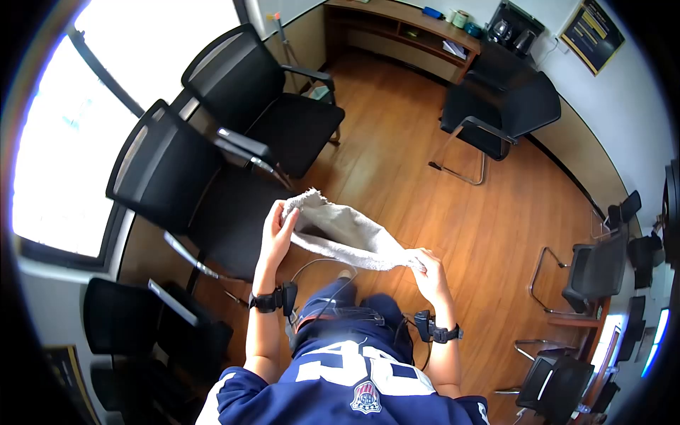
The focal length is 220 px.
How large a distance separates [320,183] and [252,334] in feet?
3.864

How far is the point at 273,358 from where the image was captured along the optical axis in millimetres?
332

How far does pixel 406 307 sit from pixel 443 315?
3.488 feet

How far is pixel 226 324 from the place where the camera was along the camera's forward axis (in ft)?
2.853

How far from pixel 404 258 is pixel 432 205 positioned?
3.970 ft

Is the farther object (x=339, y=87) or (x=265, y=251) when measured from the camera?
(x=339, y=87)

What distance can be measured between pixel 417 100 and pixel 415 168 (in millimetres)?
705

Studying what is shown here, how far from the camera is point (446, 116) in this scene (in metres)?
1.204

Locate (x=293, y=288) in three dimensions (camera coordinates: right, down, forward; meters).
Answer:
(-0.105, 0.140, 0.396)

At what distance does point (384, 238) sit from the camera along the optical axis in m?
0.464

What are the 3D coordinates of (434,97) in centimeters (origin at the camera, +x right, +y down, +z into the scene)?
(81.7, -111.0, 172.3)

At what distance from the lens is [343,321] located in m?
0.428

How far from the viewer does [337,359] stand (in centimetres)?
24.0

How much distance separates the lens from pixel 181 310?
64.9 cm

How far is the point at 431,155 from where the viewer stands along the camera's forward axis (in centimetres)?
149.9

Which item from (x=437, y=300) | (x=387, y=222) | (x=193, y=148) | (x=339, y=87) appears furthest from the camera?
(x=339, y=87)

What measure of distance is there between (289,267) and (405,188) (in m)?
0.955

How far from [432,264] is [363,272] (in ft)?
3.307

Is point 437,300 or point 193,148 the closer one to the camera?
point 437,300

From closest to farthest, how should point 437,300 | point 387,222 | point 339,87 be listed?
point 437,300, point 387,222, point 339,87

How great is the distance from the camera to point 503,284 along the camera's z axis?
130.7 centimetres

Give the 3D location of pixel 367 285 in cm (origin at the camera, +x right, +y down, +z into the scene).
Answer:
(12.7, 43.7, 130.8)

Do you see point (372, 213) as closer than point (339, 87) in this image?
Yes
